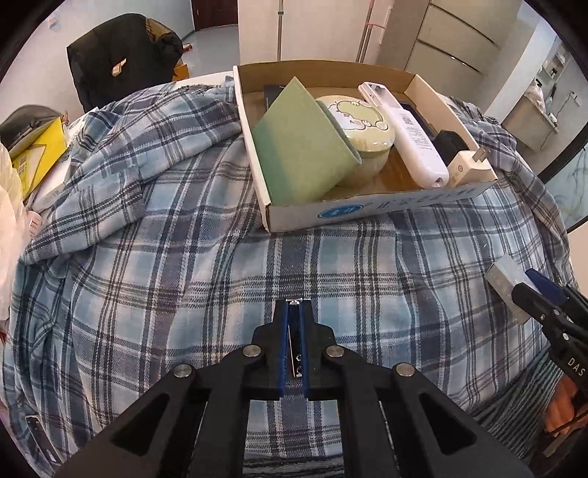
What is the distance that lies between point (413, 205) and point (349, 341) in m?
0.111

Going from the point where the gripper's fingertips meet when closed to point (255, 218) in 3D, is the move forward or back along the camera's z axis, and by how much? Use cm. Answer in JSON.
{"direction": "forward", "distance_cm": 2.1}

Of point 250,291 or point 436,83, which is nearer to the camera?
point 250,291

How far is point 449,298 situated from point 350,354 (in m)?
0.126

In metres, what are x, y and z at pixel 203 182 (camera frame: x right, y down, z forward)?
(-0.073, -0.053, 0.167)

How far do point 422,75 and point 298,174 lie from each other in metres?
1.292

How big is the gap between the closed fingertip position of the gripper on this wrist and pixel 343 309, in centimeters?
3.3

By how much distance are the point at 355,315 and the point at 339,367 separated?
72mm

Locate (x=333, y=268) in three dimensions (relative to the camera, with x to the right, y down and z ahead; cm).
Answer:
(2.7, 1.3, 14.8)

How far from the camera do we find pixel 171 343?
0.114 meters

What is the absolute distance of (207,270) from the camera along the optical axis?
0.425 ft

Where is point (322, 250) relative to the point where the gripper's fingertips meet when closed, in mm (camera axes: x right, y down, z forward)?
(19, -34, 18)

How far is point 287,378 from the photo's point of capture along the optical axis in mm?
121

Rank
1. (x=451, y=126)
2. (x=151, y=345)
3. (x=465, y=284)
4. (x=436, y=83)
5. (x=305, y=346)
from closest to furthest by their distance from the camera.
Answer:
(x=305, y=346) < (x=151, y=345) < (x=465, y=284) < (x=451, y=126) < (x=436, y=83)

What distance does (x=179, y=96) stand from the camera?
175 mm

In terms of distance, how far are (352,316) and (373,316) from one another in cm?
1.4

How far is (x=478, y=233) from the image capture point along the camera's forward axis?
0.173m

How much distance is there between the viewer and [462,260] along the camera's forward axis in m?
0.160

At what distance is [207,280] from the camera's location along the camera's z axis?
12.8 centimetres

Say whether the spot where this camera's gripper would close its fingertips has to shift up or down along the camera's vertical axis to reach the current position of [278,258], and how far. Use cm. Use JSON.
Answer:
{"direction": "up", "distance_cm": 2.8}

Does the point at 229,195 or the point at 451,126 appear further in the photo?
the point at 451,126

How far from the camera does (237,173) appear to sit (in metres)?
0.172

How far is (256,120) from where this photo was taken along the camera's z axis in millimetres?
187

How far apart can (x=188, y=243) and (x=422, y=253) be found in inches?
6.93

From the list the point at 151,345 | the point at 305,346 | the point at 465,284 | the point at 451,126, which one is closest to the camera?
the point at 305,346

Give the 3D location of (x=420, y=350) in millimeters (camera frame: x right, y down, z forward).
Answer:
(91, 73, 131)

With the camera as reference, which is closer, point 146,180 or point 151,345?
point 151,345
